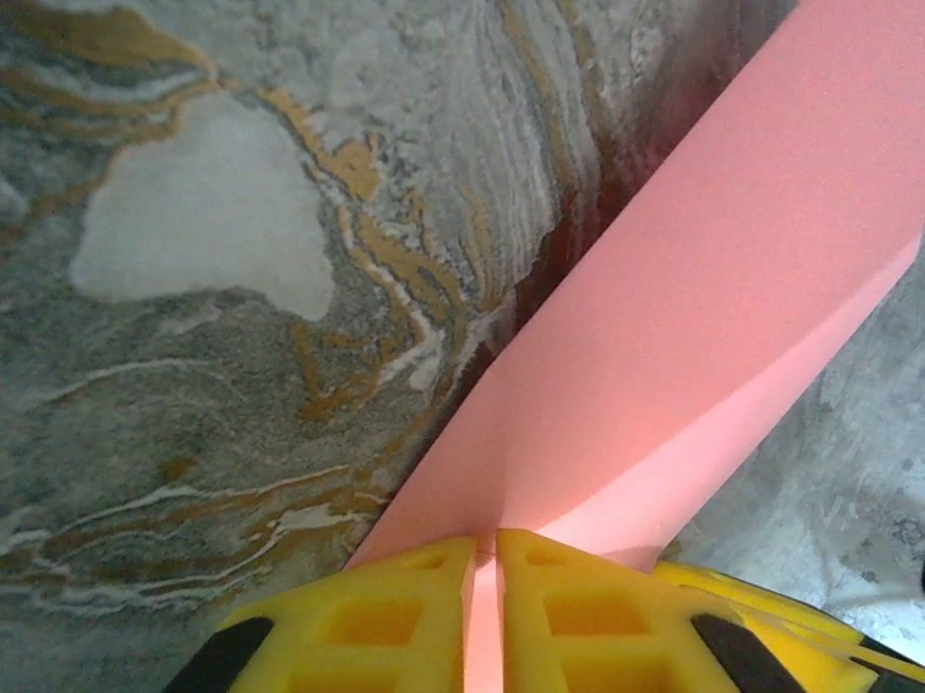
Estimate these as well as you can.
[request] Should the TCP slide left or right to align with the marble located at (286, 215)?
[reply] left
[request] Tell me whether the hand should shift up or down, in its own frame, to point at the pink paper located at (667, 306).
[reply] up
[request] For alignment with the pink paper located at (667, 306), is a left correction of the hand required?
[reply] no
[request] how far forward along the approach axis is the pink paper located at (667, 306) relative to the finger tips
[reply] 1.2 cm
